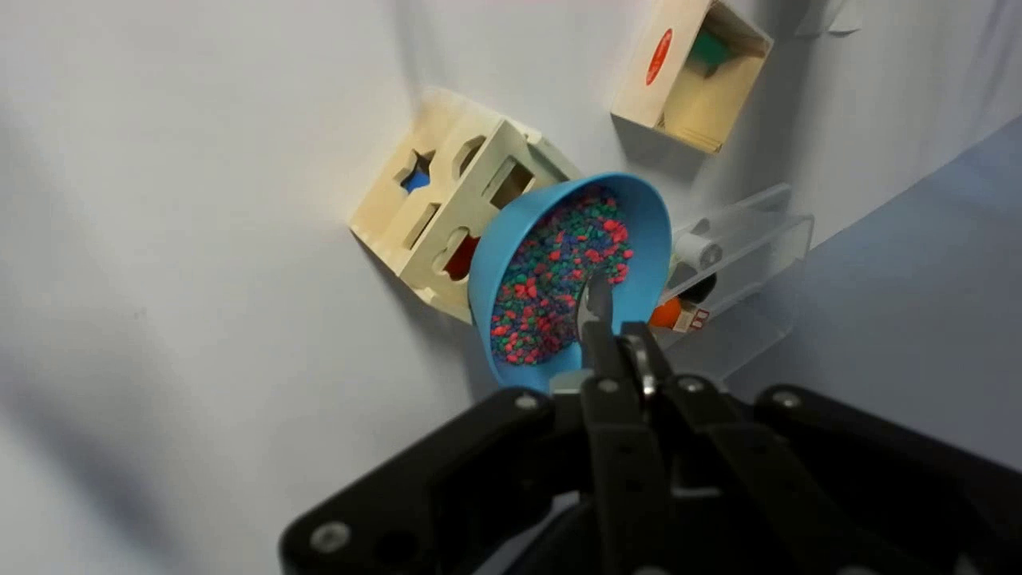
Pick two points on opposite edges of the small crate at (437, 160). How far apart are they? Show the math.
True size ≈ 12.8 cm
Edges: (398, 275), (514, 121)
Apparent size = √((514 - 398)² + (275 - 121)²) = 193 px
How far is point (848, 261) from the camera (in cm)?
103.5
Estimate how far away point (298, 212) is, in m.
0.459
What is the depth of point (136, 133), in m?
0.373
